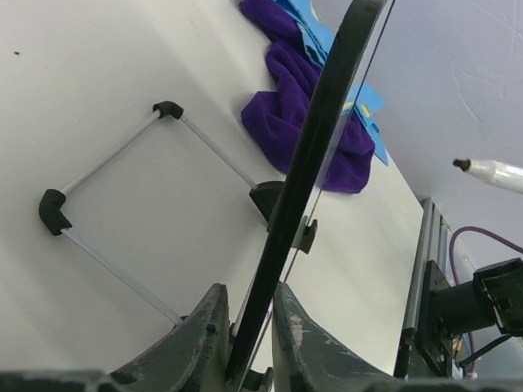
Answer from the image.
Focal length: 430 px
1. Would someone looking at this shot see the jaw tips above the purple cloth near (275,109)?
no
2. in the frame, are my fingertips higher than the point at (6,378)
yes
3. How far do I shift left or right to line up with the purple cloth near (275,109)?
right by 26 mm
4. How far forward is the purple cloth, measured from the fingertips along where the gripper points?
312 mm
